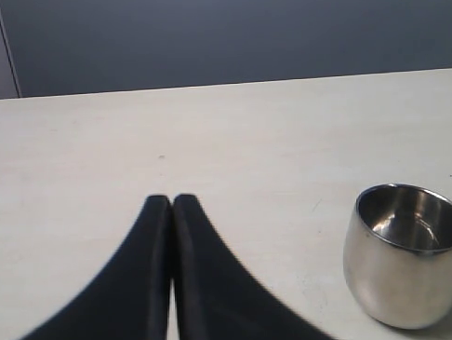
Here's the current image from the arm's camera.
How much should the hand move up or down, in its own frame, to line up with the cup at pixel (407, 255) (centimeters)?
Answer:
down 12.2
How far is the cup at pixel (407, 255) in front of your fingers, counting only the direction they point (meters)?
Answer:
0.146
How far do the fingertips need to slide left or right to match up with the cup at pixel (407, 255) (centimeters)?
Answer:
right 15.5
